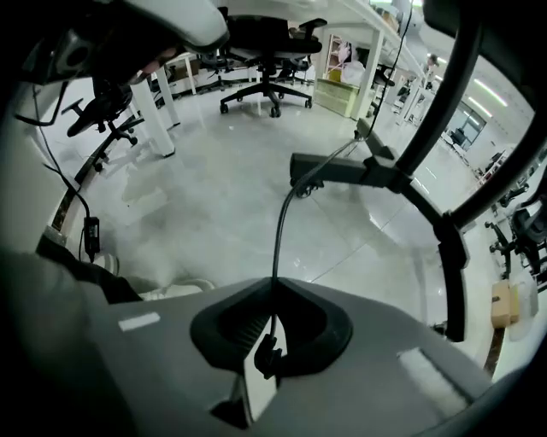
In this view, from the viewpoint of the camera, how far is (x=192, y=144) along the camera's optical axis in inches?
18.15

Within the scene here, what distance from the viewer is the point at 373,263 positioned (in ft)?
0.804

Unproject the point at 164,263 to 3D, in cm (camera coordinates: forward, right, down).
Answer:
(22.4, -25.2, 10.6)

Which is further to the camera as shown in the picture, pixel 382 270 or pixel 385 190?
pixel 385 190

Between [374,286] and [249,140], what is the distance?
2.028 ft

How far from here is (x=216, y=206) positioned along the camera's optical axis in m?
0.306

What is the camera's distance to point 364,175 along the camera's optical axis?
24.7 centimetres

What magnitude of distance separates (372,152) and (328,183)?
20.5 cm

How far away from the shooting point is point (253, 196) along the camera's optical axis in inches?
12.81

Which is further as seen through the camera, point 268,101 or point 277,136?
point 268,101

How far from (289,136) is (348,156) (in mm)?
261

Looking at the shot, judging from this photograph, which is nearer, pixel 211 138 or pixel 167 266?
pixel 167 266

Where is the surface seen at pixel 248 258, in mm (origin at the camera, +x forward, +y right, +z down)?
(247, -58, 84)

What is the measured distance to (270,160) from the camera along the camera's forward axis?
1.326ft

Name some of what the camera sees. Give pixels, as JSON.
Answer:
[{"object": "cable", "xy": [277, 238]}]

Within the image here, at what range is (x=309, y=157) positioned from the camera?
238 millimetres

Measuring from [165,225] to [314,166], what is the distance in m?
0.382

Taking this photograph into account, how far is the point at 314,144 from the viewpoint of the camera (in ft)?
1.565
